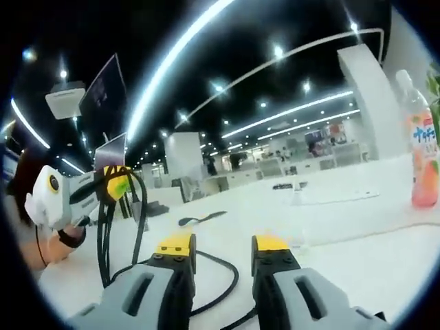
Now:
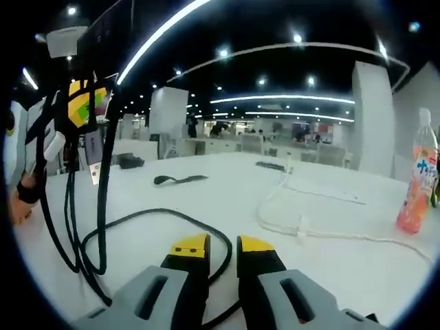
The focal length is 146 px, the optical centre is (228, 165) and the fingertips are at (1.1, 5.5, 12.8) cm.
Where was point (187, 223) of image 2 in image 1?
[209, 261]
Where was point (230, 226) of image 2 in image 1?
[245, 256]
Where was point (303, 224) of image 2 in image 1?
[318, 236]
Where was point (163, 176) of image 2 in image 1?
[186, 218]
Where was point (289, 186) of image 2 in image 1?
[304, 202]
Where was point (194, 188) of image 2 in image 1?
[215, 225]
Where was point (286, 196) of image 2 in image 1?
[301, 213]
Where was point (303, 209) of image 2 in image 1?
[318, 221]
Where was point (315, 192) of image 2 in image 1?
[327, 200]
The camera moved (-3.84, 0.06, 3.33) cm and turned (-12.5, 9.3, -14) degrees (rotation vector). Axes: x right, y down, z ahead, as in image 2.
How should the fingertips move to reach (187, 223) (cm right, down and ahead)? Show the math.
Same point in image 1: (209, 261)
Lens distortion: too large to triangulate
Depth: about 16.8 cm
Right of the camera: about -5.2 cm
Down from the camera: about 7.4 cm
Offset = (right, down, depth) - fingertips = (-5.2, 7.4, 16.8) - (1.1, 5.5, 12.8) = (-6.3, 1.9, 4.0) cm
Would closing now pinch that exact spot? no
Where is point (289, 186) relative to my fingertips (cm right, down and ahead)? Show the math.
Same point in image 1: (304, 202)
Lens distortion: too large to triangulate
Depth: about 33.4 cm
Right of the camera: about 15.0 cm
Down from the camera: about 5.2 cm
Offset = (right, down, depth) - fingertips = (15.0, 5.2, 33.4) - (1.1, 5.5, 12.8) = (13.9, -0.3, 20.6) cm
Would closing now pinch that exact spot? no
